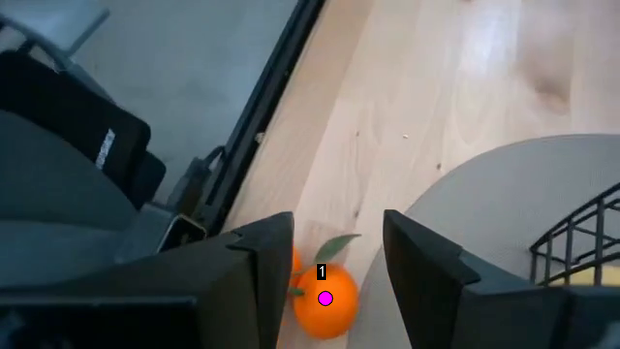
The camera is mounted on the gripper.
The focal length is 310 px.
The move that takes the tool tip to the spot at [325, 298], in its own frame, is 0.002 m to the left, 0.074 m down and 0.045 m forward.
